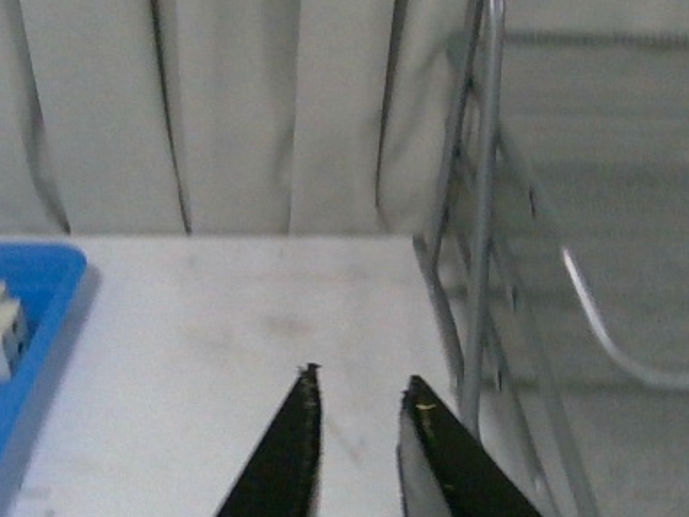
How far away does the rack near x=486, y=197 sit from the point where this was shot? 405 mm from the camera.
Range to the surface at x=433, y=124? 569 mm or so.
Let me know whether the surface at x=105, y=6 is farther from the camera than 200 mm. Yes
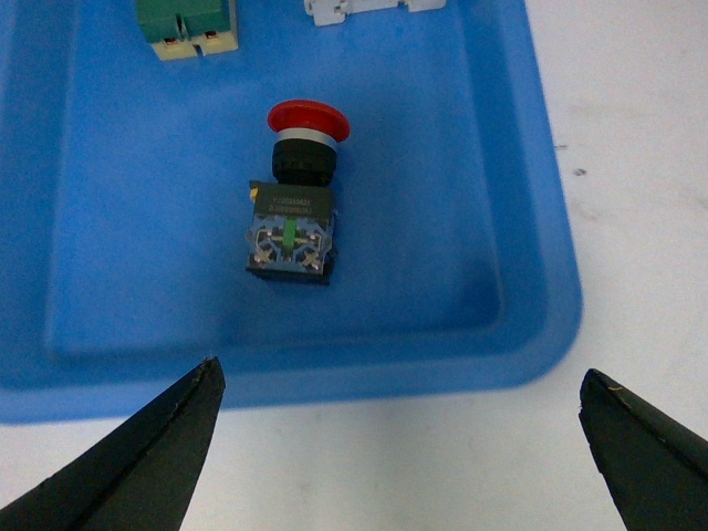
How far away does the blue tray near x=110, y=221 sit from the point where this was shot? 217 mm from the camera.
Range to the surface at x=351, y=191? 216 mm or so.
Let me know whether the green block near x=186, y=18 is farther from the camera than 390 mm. No
